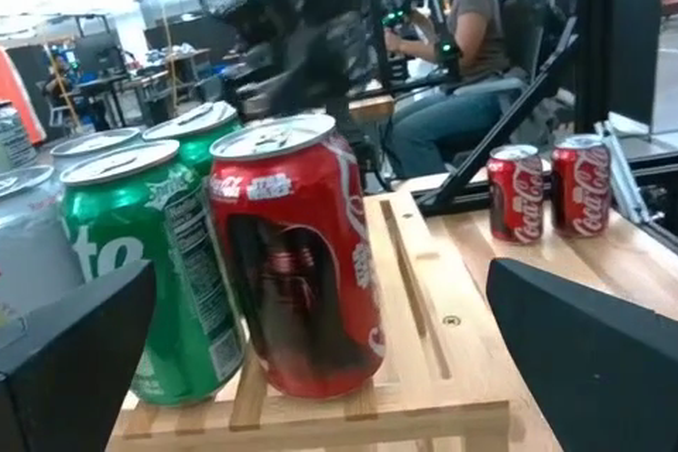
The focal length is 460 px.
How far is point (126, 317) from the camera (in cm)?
9.1
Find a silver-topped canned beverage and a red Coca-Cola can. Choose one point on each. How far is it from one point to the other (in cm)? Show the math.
Silver-topped canned beverage: at (3, 247), depth: about 19.5 cm
Red Coca-Cola can: at (581, 170), depth: about 55.6 cm
Offset in the image plane: about 48.8 cm
Depth offset = 55.6 - 19.5 = 36.1 cm
Total distance = sqrt(offset in the image plane^2 + depth offset^2) = sqrt(48.8^2 + 36.1^2) = 60.7 cm
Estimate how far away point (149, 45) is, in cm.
533.4
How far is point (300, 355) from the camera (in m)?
0.193
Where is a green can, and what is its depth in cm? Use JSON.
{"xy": [134, 212], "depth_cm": 18.3}
